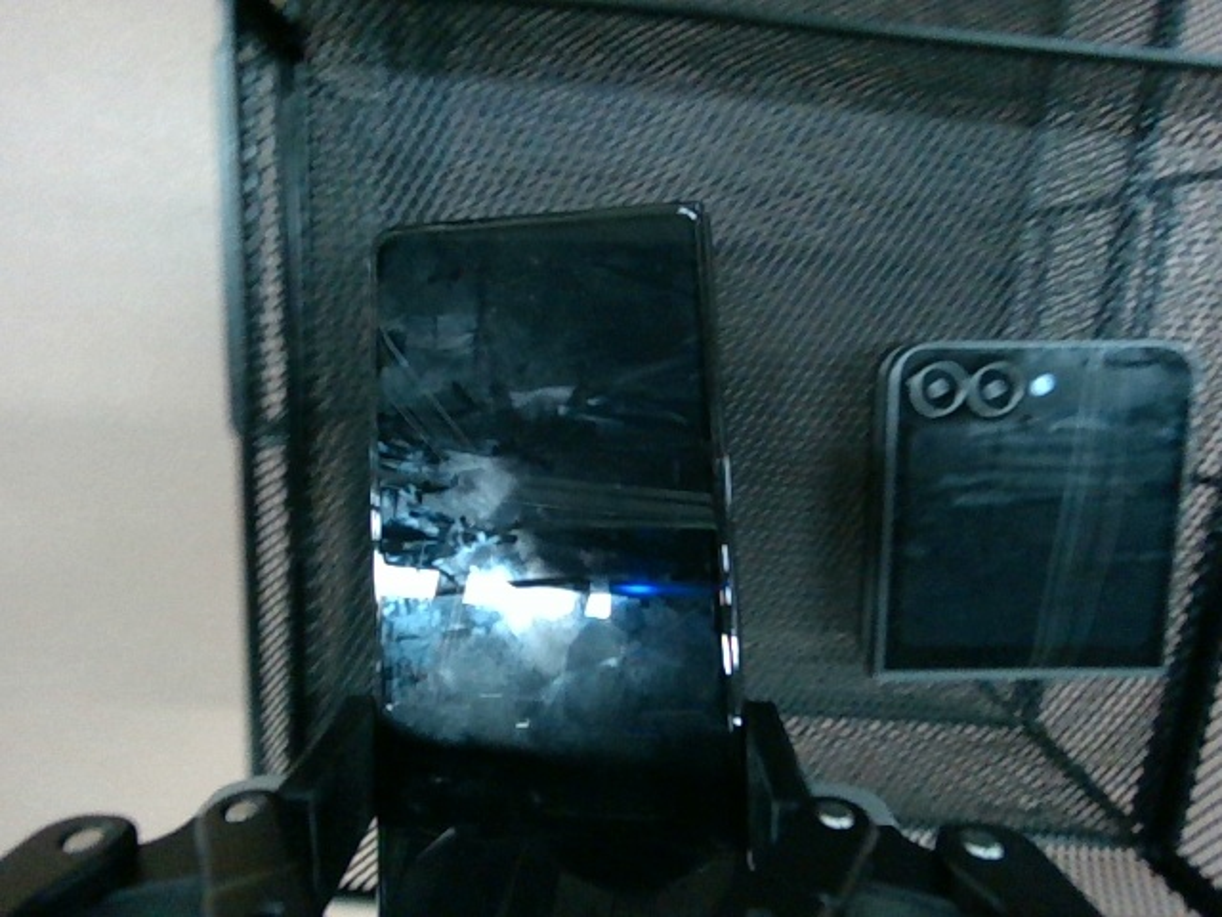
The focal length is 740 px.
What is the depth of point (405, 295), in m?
0.149
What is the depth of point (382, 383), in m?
0.149
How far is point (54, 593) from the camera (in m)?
0.318
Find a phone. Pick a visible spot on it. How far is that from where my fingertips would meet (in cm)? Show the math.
Where the fingertips would meet: at (566, 730), depth ≈ 16.4 cm
Phone: at (1028, 463), depth ≈ 17.1 cm
Ahead = object depth − fingertip depth = 17.1 − 16.4 = 0.7 cm
Right of the fingertips ≈ 10.7 cm
Down from the fingertips ≈ -5.9 cm
Total distance = √(ahead² + right² + down²) = √(0.7² + 10.7² + (-5.9)²) = 12.2 cm
